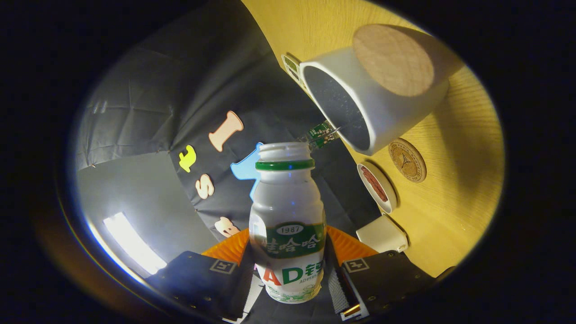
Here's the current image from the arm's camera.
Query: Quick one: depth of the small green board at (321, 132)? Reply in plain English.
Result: The small green board at (321, 132) appears at a camera distance of 35.7 centimeters.
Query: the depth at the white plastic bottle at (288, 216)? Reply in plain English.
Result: The white plastic bottle at (288, 216) has a depth from the camera of 8.6 centimeters.
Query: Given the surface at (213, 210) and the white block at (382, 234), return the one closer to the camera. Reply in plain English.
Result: The surface at (213, 210) and the white block at (382, 234) differ in depth, and the closer of them is the white block at (382, 234).
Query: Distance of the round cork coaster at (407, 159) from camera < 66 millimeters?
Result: no
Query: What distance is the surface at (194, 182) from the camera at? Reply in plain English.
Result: The surface at (194, 182) is at a depth of 105.9 centimeters.
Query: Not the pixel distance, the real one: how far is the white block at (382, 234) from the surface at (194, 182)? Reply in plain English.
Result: Going straight from the white block at (382, 234) to the surface at (194, 182) covers 133.2 centimeters.
